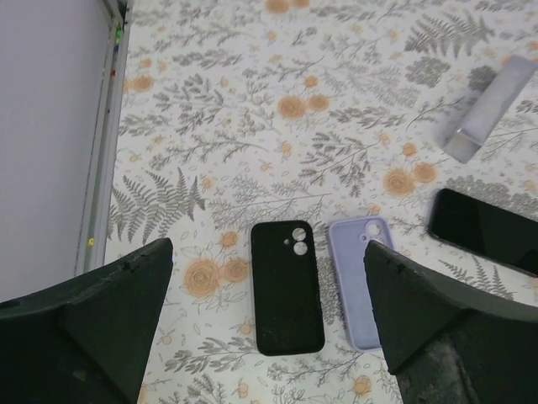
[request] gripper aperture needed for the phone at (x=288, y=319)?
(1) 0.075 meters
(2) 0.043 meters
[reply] 1
